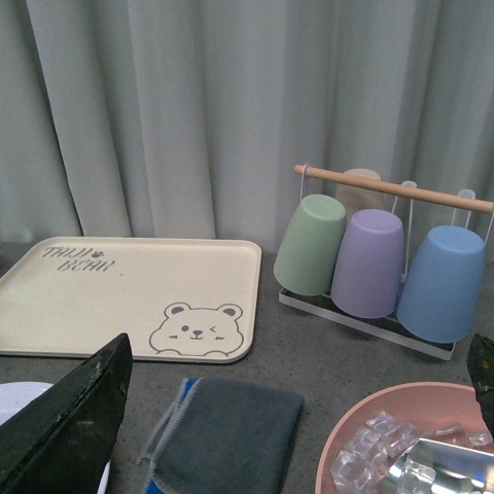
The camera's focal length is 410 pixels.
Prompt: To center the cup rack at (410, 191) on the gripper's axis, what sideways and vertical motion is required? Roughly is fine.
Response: Right: 7 inches and down: 4 inches

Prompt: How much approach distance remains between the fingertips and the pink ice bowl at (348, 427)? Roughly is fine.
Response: 5 inches

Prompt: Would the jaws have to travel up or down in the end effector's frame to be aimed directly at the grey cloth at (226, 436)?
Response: Down

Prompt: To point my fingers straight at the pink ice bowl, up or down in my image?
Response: Down

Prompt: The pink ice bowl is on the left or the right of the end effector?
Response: Right

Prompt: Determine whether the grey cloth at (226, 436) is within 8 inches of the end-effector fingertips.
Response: No

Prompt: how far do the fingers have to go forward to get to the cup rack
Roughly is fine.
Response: 15 inches

